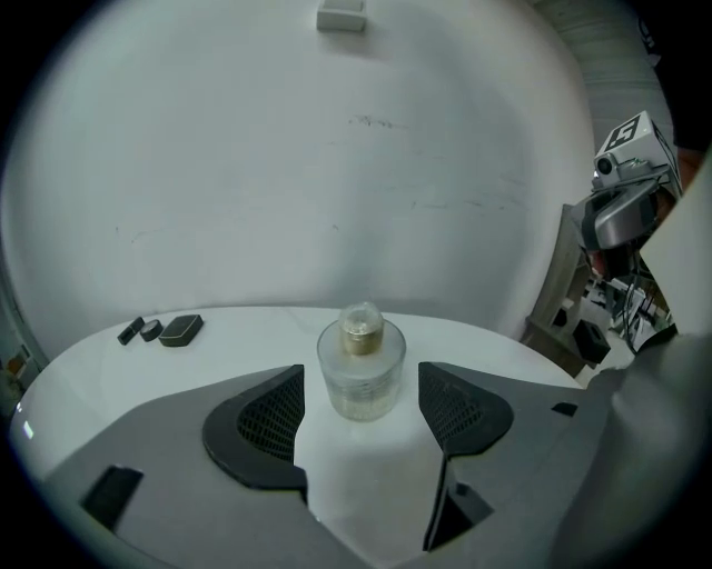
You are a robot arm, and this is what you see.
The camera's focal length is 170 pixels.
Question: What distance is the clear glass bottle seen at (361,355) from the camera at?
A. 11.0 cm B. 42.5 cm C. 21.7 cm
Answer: A

